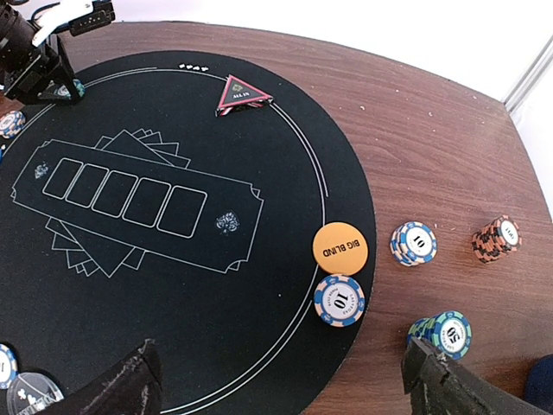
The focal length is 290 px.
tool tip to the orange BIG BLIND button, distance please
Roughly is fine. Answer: The fingertips are 159 millimeters from the orange BIG BLIND button.
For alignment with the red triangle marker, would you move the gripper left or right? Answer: Should be left.
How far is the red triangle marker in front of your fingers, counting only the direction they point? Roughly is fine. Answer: 273 millimeters in the pointing direction.
